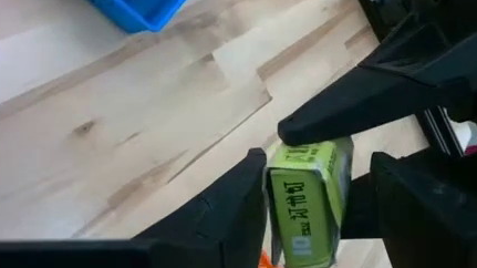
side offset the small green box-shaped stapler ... Left 5 mm.
